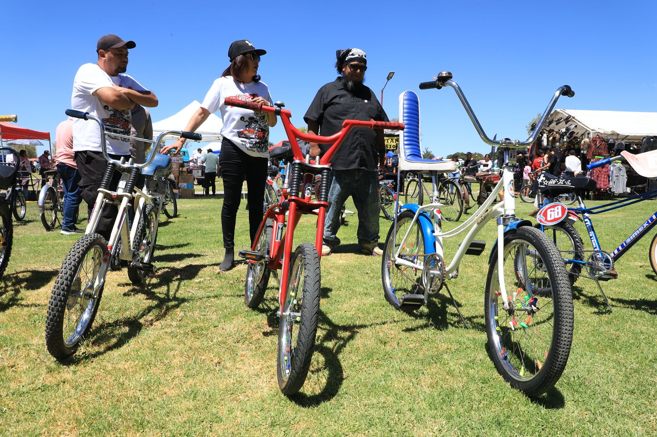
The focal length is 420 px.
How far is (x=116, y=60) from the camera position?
12.1 feet

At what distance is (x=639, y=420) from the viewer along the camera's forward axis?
6.59ft

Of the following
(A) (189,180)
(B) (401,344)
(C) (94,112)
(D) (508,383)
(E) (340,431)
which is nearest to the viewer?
(E) (340,431)

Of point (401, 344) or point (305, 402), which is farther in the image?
point (401, 344)

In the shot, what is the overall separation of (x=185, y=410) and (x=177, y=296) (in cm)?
177

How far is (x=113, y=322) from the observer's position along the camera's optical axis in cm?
306

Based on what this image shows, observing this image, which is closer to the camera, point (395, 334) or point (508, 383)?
point (508, 383)

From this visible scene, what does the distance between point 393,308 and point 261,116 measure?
216 cm

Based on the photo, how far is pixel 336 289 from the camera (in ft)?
13.3

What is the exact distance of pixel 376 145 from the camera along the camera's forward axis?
5.39 metres

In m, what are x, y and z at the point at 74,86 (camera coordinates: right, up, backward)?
(-2.10, 1.09, -3.50)

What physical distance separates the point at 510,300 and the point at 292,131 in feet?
5.14

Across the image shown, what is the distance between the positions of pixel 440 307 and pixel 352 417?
1.73m

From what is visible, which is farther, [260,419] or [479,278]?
[479,278]

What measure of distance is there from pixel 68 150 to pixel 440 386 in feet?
22.9

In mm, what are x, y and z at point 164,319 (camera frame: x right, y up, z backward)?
(-1238, -761, -3199)

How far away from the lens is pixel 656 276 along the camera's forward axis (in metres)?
4.46

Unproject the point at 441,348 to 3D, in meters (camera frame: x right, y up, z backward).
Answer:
(0.74, -0.86, -2.78)

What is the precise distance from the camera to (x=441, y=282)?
2.98 metres

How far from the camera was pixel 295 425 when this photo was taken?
1.97 meters

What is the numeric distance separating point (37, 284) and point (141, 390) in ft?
8.13

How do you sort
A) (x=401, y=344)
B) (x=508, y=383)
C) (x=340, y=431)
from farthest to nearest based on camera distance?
(x=401, y=344), (x=508, y=383), (x=340, y=431)

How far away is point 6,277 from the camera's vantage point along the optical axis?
4109mm
